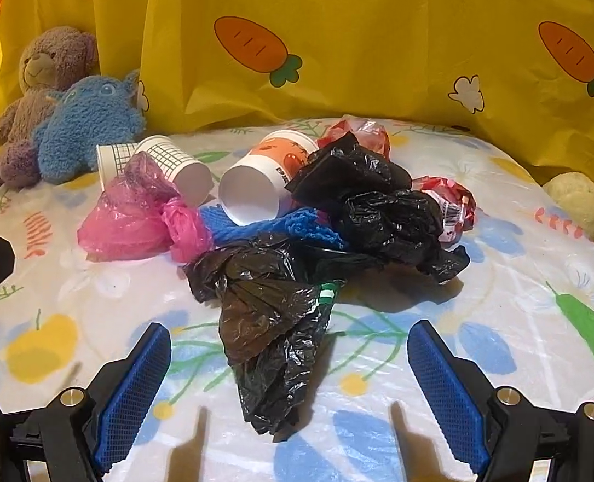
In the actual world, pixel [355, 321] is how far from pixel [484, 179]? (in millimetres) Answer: approximately 263 millimetres
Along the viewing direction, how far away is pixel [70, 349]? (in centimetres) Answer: approximately 17.3 centimetres
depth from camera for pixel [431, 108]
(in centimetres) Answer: approximately 45.7 centimetres
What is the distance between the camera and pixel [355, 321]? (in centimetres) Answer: approximately 19.7 centimetres
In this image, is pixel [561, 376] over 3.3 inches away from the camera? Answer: yep
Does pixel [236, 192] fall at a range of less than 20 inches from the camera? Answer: yep
